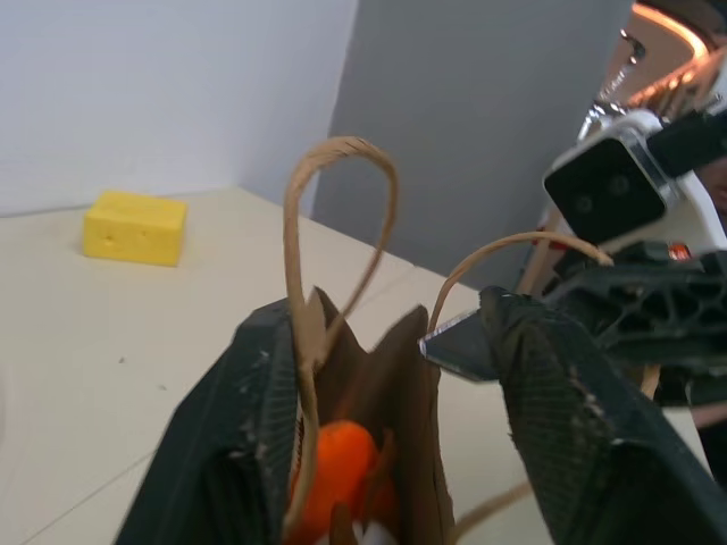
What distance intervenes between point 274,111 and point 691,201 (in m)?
0.772

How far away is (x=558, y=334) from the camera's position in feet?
0.239

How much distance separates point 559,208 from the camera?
19.0 centimetres

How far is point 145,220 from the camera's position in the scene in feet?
1.593

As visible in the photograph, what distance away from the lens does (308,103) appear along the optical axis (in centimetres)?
89.2

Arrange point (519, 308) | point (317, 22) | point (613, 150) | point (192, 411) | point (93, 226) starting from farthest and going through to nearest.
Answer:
1. point (317, 22)
2. point (93, 226)
3. point (613, 150)
4. point (519, 308)
5. point (192, 411)

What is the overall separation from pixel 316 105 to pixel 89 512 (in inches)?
32.36

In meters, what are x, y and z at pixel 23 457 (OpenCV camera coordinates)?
(-0.205, 0.110, 0.267)

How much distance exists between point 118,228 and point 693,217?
19.35 inches

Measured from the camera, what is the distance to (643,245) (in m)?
0.163

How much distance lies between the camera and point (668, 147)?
164mm

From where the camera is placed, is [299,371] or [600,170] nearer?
[299,371]

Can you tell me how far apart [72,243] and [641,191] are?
0.543 metres

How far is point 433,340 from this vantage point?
150mm

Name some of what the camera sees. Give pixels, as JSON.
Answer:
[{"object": "orange plush toy", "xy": [335, 466]}]

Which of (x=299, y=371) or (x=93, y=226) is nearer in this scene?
(x=299, y=371)

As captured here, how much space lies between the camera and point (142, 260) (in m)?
0.497

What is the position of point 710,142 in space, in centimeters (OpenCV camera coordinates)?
(12.3, -4.7, 15.8)
